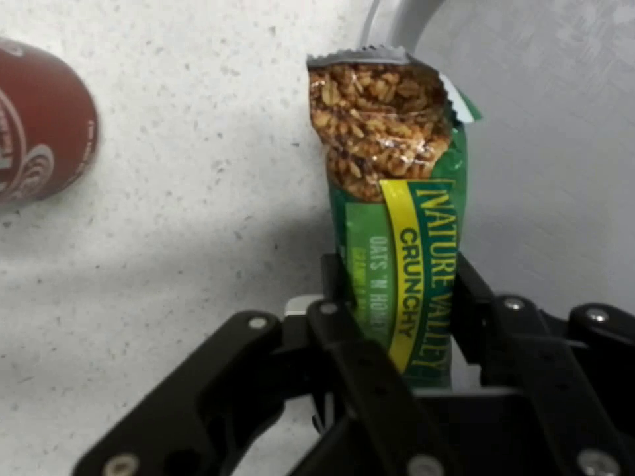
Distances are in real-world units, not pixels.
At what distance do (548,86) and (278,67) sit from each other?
102 millimetres

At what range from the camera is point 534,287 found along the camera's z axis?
20.0 centimetres

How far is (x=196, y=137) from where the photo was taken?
0.620 feet

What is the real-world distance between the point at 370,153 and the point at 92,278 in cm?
13.3

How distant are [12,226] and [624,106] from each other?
0.806 ft

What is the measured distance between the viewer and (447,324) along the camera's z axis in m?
0.148

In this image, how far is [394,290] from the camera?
14.4 cm

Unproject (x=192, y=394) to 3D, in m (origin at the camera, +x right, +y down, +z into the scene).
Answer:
(-0.024, 0.030, 0.094)

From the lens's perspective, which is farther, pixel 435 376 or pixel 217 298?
pixel 217 298

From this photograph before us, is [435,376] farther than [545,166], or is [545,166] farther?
[545,166]

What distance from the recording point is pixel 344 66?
13.8 cm

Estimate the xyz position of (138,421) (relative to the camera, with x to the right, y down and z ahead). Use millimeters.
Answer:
(-32, 33, 87)

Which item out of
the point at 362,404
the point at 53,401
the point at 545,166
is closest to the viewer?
the point at 362,404

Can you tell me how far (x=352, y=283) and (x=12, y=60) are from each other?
120 mm

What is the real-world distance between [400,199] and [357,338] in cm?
4.7

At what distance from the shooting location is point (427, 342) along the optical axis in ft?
0.490

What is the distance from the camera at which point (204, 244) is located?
0.198 meters

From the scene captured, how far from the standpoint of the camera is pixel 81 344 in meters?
0.207

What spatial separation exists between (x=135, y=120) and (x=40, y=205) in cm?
5.4

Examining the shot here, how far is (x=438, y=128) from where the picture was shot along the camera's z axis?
138 millimetres

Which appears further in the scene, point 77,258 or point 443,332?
point 77,258

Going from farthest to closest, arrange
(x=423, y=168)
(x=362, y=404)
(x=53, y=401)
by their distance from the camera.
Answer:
1. (x=53, y=401)
2. (x=423, y=168)
3. (x=362, y=404)

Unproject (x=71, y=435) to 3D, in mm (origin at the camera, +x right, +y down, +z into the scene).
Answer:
(-111, 89, 217)
